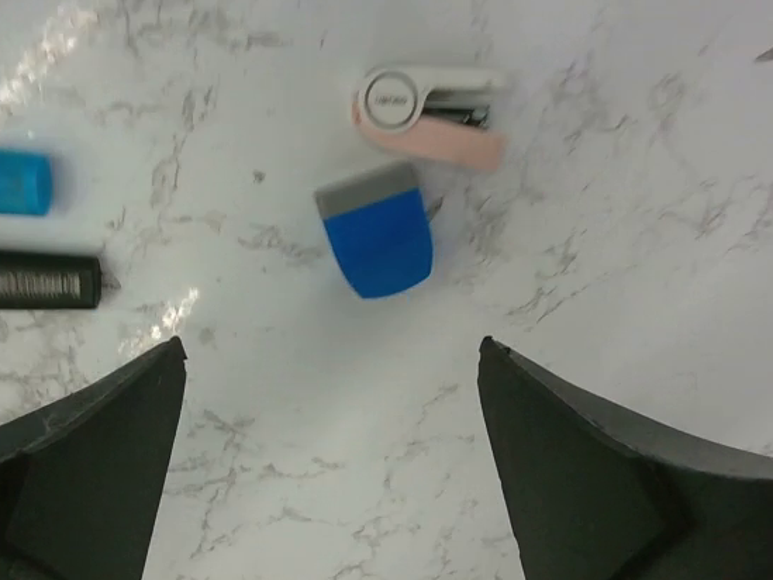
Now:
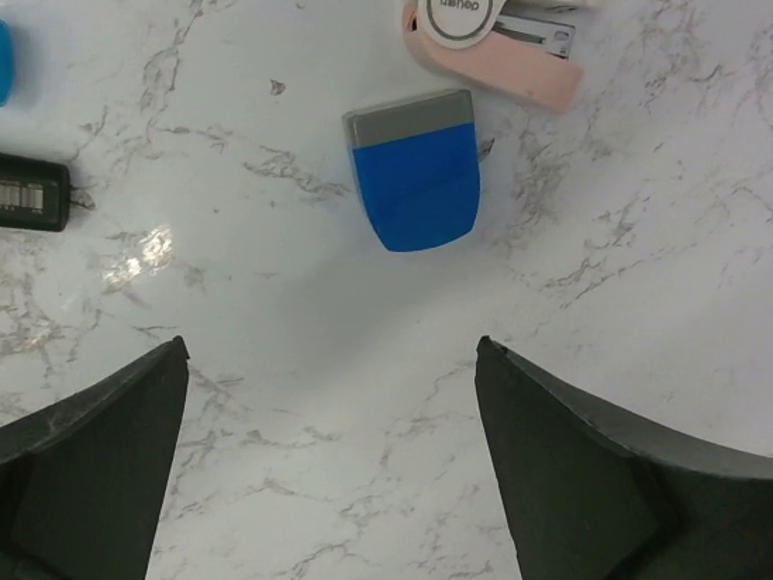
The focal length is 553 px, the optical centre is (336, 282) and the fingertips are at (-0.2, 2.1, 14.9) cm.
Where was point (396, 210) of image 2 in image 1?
[364, 265]
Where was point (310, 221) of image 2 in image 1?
[296, 281]
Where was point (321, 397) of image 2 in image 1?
[324, 430]
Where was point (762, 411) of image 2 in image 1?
[727, 410]
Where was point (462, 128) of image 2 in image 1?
[409, 194]
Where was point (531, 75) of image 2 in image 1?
[459, 146]
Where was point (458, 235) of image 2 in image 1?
[418, 281]
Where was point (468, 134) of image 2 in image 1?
[415, 197]
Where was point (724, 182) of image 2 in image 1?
[650, 210]
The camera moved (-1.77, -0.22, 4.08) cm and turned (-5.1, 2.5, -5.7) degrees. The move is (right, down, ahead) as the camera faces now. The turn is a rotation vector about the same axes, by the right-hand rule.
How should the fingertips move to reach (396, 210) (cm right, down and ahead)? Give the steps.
Match in image 1: (364, 265)
Lens distortion: small
Without the rotation = (364, 265) rotated by (5.1, -2.5, 5.7) degrees = (344, 217)
Parallax in x = 344 - 396 = -52 px
Pixels from centre = 344 - 336 = 8 px
Depth = (focal length * move right - pixels from centre * move ahead) / parallax = (553 * (-1.77) - 8 * 4.08) / (-52) = (-978.81 - 32.64) / (-52) = -1011.45 / (-52) = 19.5 cm
Right of the camera = (x - centre x) * depth / focal length = (396 - 336) * 19.5 / 553 = 2.1 cm
Down from the camera = (y - centre y) * depth / focal length = (210 - 282) * 19.5 / 553 = -2.5 cm
Offset = (right, down, depth) - fingertips = (2.1, -2.5, 19.5) - (-0.2, 2.1, 14.9) = (2.3, -4.6, 4.6) cm
Between the fingers? no
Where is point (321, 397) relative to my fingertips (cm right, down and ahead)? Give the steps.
Match in image 1: (324, 430)
Lens distortion: small
Without the rotation = (324, 430) rotated by (5.1, -2.5, 5.7) degrees = (288, 376)
Parallax in x = 288 - 321 = -33 px
Pixels from centre = 288 - 336 = -48 px
Depth = (focal length * move right - pixels from centre * move ahead) / parallax = (553 * (-1.77) - (-48) * 4.08) / (-33) = (-978.81 - (-195.84)) / (-33) = -782.97 / (-33) = 23.7 cm
Right of the camera = (x - centre x) * depth / focal length = (321 - 336) * 23.7 / 553 = -0.6 cm
Down from the camera = (y - centre y) * depth / focal length = (397 - 282) * 23.7 / 553 = 4.9 cm
Offset = (right, down, depth) - fingertips = (-0.6, 4.9, 23.7) - (-0.2, 2.1, 14.9) = (-0.4, 2.8, 8.8) cm
Between the fingers? no
